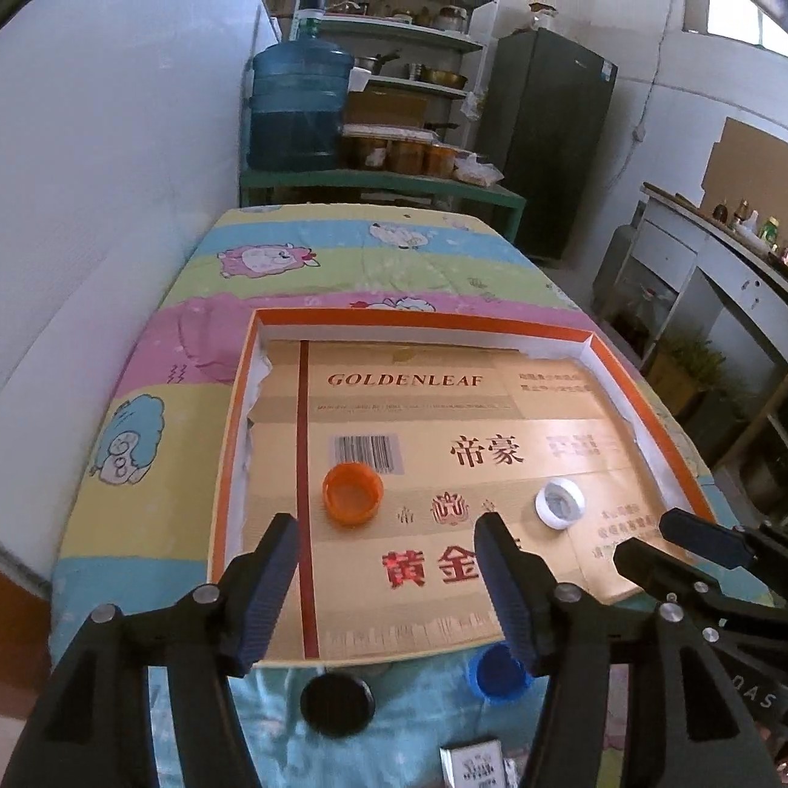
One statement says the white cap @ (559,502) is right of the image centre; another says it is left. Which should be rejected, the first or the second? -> the second
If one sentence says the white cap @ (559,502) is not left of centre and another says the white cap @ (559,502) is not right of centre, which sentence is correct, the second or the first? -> the first
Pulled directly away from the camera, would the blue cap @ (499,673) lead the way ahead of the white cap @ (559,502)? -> no
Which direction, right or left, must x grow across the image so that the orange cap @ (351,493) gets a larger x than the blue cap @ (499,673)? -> left
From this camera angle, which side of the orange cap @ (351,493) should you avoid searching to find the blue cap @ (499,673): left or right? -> left
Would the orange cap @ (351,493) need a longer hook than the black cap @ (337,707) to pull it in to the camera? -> yes
